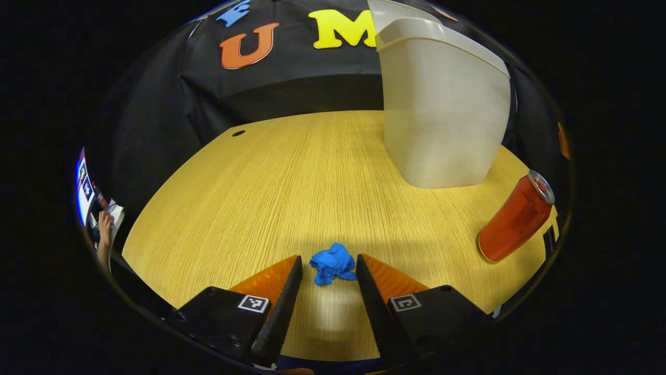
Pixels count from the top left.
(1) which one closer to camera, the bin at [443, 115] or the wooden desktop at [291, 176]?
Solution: bin
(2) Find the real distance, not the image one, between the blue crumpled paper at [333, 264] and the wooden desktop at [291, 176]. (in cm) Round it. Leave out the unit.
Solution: 17
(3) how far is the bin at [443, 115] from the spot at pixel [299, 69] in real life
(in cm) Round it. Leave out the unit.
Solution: 58
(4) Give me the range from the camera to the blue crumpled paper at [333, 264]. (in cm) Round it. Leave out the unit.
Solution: 13
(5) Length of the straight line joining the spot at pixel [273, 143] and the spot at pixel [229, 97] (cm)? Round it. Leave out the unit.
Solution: 45
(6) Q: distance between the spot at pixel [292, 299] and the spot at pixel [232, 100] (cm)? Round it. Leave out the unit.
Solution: 78
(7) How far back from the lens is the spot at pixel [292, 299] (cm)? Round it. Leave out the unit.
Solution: 10
